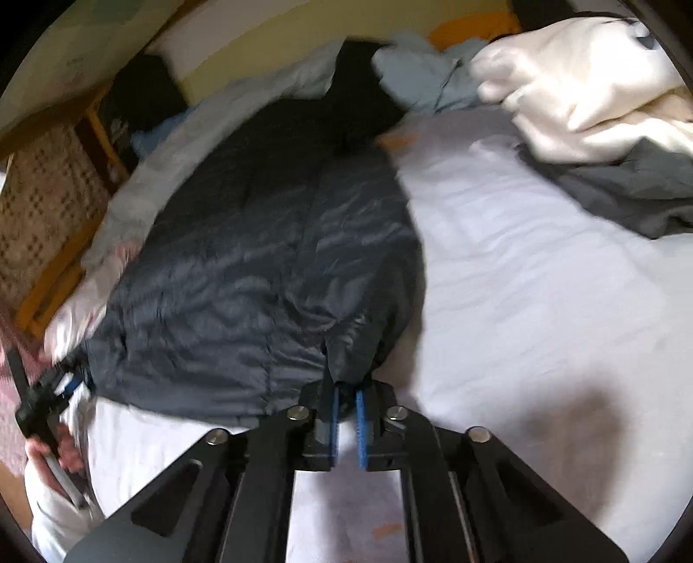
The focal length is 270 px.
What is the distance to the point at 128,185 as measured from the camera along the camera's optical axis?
0.717m

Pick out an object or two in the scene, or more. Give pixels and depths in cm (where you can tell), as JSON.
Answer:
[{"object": "dark navy puffer jacket", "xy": [260, 259], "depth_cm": 22.3}, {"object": "white garment", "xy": [584, 86]}]

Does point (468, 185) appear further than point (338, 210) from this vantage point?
No

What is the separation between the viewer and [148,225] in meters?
0.723

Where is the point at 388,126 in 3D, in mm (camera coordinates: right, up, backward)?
(91, 356, -490)

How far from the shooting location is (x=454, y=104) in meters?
0.462

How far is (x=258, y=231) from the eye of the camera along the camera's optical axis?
0.270m

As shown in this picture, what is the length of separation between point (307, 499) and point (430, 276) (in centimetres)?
14.3

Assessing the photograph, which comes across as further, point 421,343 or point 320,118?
point 320,118

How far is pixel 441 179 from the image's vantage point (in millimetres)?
224

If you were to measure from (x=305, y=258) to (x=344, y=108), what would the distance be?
1.450 feet

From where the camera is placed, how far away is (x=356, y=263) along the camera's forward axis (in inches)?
6.72

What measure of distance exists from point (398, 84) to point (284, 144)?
12.50 inches

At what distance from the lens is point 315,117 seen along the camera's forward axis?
1.574 ft

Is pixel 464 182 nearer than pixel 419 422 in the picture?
No

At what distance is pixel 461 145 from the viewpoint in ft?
0.887

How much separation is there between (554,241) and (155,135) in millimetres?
1455

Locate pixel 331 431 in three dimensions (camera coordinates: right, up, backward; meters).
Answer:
(-0.005, -0.045, -0.077)
